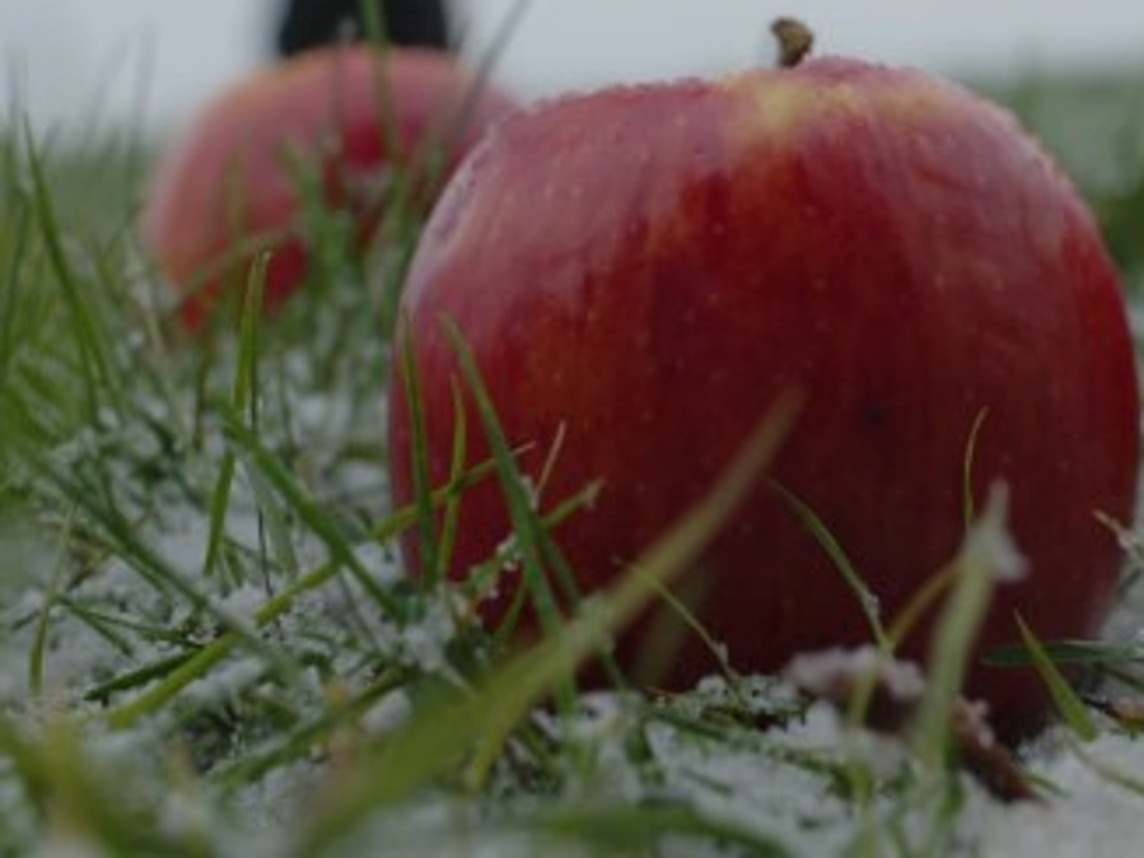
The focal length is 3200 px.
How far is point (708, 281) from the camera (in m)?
0.328
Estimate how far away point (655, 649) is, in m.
0.324
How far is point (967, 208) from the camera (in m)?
0.339
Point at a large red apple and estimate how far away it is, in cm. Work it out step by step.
Location: (774, 309)
Edge pixels: (411, 274), (1138, 429)
Size in the image = sqrt((1138 - 411)^2 + (429 - 274)^2) = 743 px
Actual size ≈ 7.7 cm
Depth = focal length * actual size / size in the image = 3200 * 7.7 / 743 = 33.2 cm
